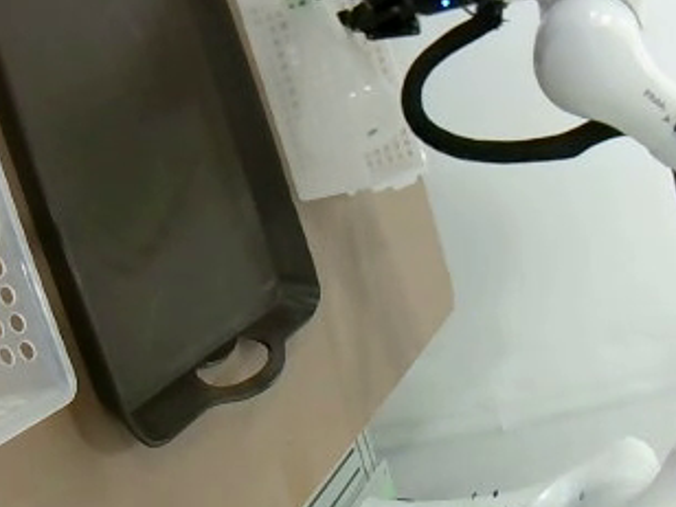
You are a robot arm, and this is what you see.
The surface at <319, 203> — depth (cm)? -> I'd say 77.3 centimetres.
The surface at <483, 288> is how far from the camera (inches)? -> About 67.1 inches from the camera.
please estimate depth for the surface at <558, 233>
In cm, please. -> 162.8 centimetres.
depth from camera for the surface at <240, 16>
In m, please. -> Roughly 0.701 metres from the viewpoint.
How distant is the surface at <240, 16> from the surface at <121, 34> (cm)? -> It's about 19.9 centimetres.
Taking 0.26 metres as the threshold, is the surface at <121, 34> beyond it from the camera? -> Yes.
